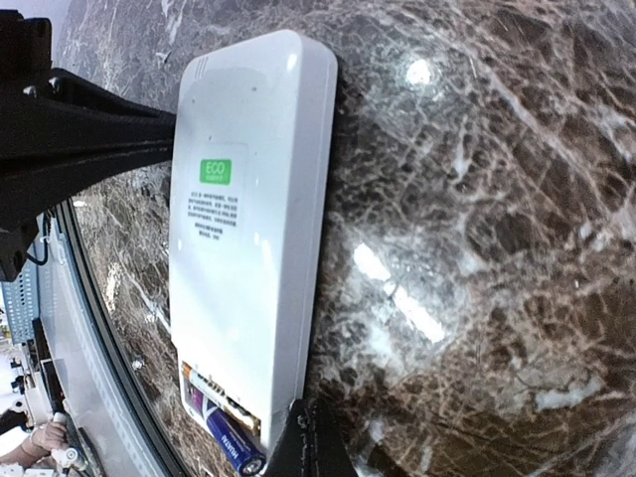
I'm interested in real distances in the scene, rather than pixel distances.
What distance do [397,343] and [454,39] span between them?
0.073 meters

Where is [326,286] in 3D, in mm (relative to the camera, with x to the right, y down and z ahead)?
(5, 13, 91)

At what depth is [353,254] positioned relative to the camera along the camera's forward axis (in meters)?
0.085

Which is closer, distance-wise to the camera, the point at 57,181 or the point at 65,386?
the point at 57,181

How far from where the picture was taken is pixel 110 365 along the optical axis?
0.766 feet

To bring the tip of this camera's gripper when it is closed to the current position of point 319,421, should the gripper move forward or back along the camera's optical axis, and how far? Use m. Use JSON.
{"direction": "back", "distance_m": 0.017}

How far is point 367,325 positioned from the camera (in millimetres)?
84

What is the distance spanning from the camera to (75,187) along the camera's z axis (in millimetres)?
94

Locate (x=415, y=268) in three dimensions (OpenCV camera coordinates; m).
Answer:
(0.024, 0.007, 0.075)

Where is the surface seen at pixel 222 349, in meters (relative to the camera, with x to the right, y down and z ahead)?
(-0.026, 0.033, 0.098)

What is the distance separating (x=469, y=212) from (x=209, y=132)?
0.232 feet

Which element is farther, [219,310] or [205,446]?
[205,446]

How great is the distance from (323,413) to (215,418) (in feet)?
0.152

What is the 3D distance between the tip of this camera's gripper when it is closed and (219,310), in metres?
0.041

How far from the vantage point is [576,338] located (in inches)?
2.06

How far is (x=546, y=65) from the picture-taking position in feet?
0.169

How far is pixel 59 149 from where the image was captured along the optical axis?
84 millimetres

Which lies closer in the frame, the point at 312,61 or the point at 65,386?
the point at 312,61

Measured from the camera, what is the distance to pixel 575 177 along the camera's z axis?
0.051m

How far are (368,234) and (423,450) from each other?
0.060m

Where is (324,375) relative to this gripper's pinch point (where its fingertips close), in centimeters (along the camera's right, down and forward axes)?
(0.4, -1.2, 0.1)

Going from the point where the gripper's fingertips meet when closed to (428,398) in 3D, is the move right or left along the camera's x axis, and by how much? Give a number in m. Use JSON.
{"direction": "right", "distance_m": 0.029}

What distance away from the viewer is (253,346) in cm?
8.8

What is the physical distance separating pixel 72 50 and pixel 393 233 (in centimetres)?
44.8

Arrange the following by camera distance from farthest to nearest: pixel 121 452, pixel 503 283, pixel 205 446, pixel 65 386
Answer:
pixel 65 386 > pixel 121 452 > pixel 205 446 > pixel 503 283

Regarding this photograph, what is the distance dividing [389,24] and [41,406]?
1062mm

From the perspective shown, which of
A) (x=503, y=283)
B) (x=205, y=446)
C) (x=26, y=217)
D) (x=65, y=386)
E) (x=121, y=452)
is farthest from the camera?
(x=65, y=386)
